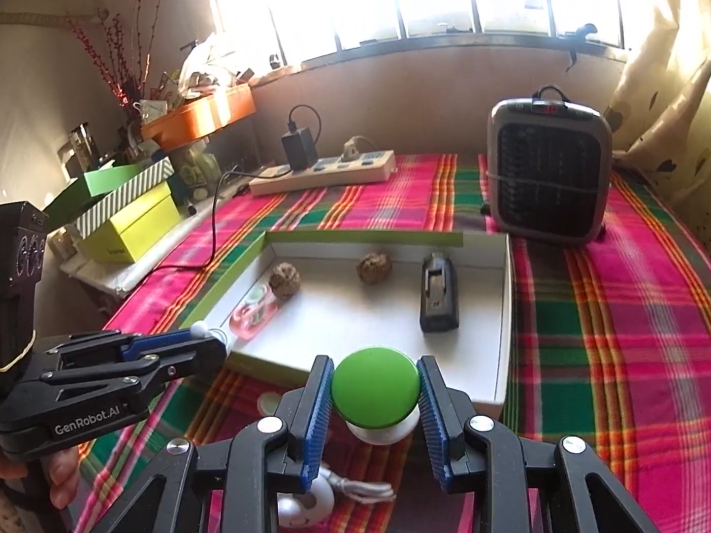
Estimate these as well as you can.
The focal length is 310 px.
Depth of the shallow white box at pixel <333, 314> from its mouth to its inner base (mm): 32
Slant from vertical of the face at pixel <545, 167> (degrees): 6
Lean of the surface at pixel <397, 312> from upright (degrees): 90
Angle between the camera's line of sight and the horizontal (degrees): 36
